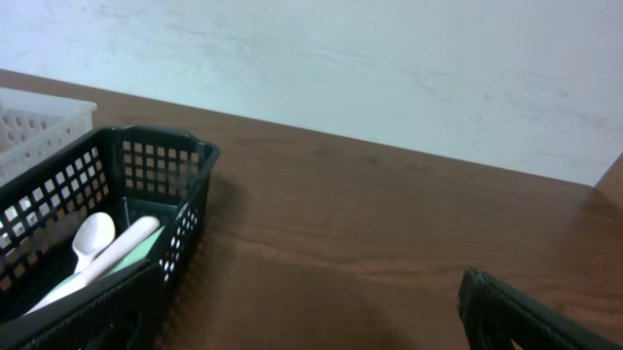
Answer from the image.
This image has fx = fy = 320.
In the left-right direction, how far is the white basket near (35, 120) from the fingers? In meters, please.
Left by 0.301 meters
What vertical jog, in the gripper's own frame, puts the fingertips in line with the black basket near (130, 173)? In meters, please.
Down by 0.071 meters
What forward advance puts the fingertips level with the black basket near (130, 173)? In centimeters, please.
About 23.8 centimeters
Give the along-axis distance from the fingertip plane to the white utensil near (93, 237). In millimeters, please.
About 168 millimeters
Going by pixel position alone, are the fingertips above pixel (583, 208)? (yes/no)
No
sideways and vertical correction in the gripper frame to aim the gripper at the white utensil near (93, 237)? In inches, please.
Left by 7.9 inches, down by 4.1 inches
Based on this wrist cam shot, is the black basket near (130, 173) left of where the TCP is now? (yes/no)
Yes
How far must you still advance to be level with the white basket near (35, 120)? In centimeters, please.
About 26.2 centimeters
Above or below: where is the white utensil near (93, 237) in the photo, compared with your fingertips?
Above
